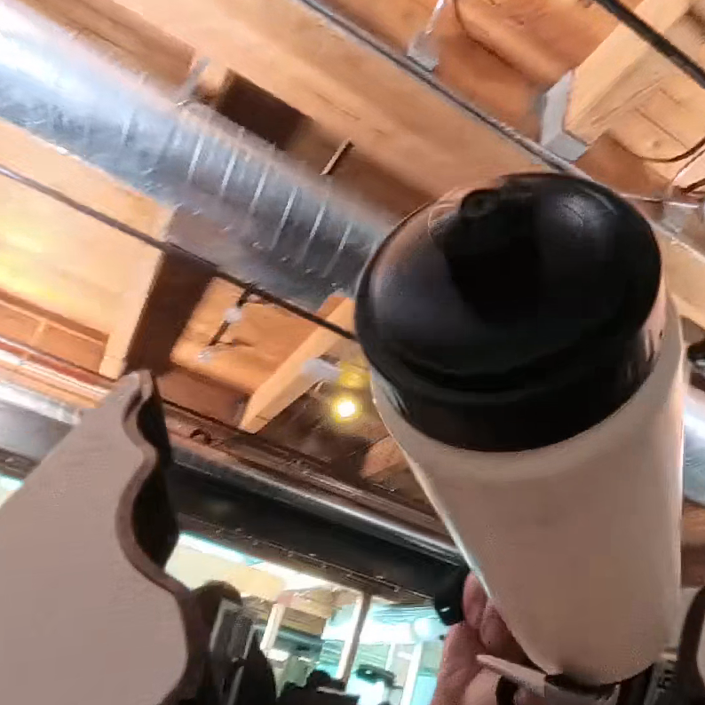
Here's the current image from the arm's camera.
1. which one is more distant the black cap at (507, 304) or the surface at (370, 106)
surface at (370, 106)
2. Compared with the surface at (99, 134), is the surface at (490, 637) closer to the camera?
yep
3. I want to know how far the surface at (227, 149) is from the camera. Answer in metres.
2.74
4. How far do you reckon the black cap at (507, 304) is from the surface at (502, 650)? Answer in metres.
0.25
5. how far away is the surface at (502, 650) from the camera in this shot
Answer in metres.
0.33
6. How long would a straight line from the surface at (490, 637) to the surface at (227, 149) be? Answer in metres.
2.59
